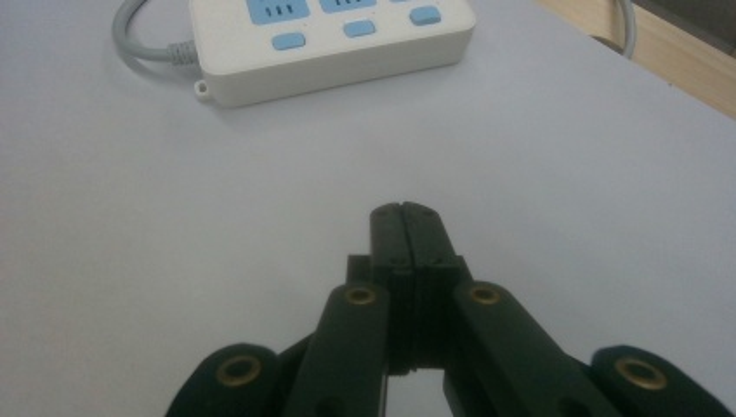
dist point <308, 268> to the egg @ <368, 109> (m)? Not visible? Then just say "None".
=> None
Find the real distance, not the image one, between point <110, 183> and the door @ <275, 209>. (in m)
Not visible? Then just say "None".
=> None
